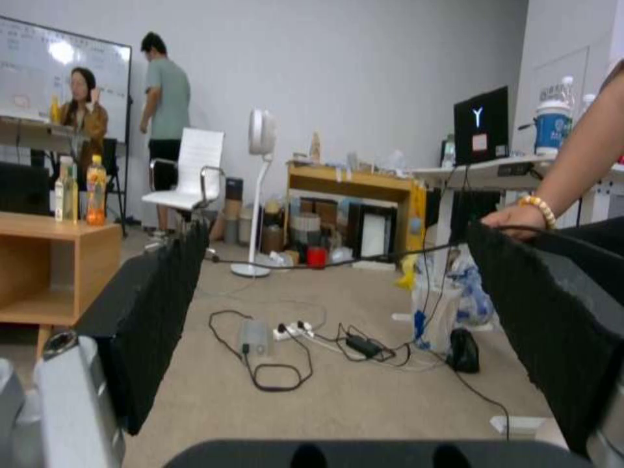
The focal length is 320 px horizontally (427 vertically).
* **the spot at pixel <522, 99> distance from viewpoint:** 3.6 m
* **more remote of the spot at pixel <317, 45> and the spot at pixel <480, 168>:** the spot at pixel <317, 45>
* **nearer item, the spot at pixel <212, 91> vs the spot at pixel <221, 400>:** the spot at pixel <221, 400>
* **sensor-to-spot at pixel <420, 103> distance:** 4.3 m
* **depth of the spot at pixel <309, 134>:** 4.1 m
* **measured distance the spot at pixel <317, 45> to the spot at pixel <480, 168>:** 3.1 m
